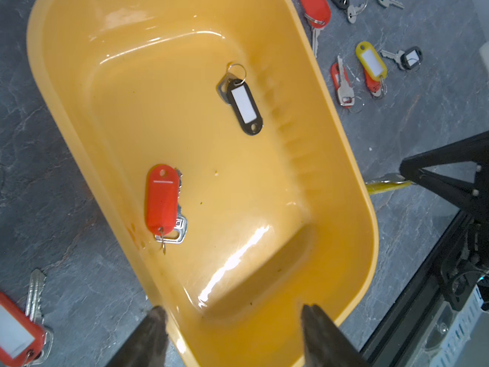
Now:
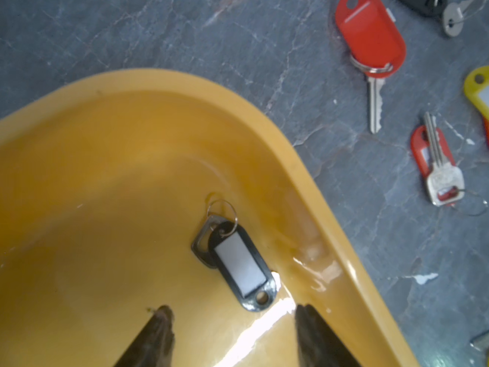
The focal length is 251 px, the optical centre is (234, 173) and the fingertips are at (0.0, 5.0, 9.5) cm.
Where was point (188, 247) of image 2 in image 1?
[215, 88]
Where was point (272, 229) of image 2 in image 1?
[267, 83]
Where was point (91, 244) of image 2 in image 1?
[157, 71]
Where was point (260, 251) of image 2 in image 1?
[255, 100]
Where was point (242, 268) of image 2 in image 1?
[245, 106]
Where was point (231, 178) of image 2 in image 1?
[243, 53]
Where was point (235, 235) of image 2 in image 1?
[243, 87]
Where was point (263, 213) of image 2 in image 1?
[262, 73]
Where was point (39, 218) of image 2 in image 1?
[130, 42]
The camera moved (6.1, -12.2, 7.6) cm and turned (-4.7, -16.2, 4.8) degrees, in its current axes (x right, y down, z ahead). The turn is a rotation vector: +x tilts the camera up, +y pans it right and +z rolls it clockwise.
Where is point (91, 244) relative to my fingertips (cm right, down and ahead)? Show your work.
In image 1: (157, 71)
Lens distortion: small
Without the rotation = (157, 71) rotated by (4.7, 16.2, -4.8) degrees = (220, 56)
Disparity in y = 56 - 244 = -188 px
Pixels from centre = 56 - 173 = -117 px
Depth = (focal length * move down - pixels from centre * move ahead) / disparity = (251 * (-12.2) - (-117) * 7.6) / (-188) = (-3062.2 - (-889.2)) / (-188) = -2173 / (-188) = 11.6 cm
Right of the camera ~ -6.7 cm
Down from the camera ~ 3.1 cm
Offset = (right, down, depth) - fingertips = (-6.7, 3.1, 11.6) - (0.0, 5.0, 9.5) = (-6.7, -1.9, 2.1) cm
Between the fingers? no
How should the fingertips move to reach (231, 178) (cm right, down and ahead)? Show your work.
In image 1: (243, 53)
Lens distortion: small, but non-square pixels can throw off triangulation
Depth by eye ~ 12.9 cm
Right of the camera = (x - centre x) * depth / focal length = (231 - 234) * 12.9 / 251 = -0.2 cm
Down from the camera = (y - centre y) * depth / focal length = (178 - 173) * 12.9 / 251 = 0.3 cm
Offset = (right, down, depth) - fingertips = (-0.2, 0.3, 12.9) - (0.0, 5.0, 9.5) = (-0.2, -4.7, 3.4) cm
Between the fingers? no
